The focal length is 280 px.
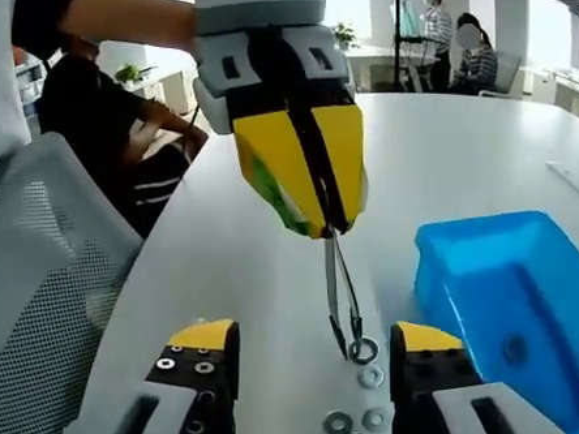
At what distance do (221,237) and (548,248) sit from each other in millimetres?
286

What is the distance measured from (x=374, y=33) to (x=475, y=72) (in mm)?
2375

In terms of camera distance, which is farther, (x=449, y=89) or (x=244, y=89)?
(x=449, y=89)

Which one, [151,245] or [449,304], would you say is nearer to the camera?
[449,304]

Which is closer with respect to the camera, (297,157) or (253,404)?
(297,157)

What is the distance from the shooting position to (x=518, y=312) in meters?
0.139

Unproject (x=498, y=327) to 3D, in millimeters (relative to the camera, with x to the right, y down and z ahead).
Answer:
(138, 79, 136)

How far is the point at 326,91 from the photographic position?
107 millimetres

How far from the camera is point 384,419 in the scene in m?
0.114

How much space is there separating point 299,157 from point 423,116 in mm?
509

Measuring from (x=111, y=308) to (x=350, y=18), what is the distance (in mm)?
4294

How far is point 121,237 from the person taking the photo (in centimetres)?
25.2

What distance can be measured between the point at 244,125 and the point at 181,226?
21.8 cm

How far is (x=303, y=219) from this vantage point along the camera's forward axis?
0.082 metres

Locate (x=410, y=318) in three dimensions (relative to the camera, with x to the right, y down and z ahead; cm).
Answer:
(7.9, 7.0, 16.4)

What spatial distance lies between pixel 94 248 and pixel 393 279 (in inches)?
10.79

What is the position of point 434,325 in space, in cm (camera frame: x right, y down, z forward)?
(8.6, 6.7, 14.0)

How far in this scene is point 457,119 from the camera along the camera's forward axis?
1.523 ft

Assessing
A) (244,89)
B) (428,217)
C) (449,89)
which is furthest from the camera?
(449,89)

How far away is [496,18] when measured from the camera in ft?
7.278

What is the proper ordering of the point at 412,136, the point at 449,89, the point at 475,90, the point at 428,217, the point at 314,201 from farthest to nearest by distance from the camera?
1. the point at 449,89
2. the point at 475,90
3. the point at 412,136
4. the point at 428,217
5. the point at 314,201

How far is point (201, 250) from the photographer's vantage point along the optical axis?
0.248 m

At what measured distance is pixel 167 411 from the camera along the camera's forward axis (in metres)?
0.052
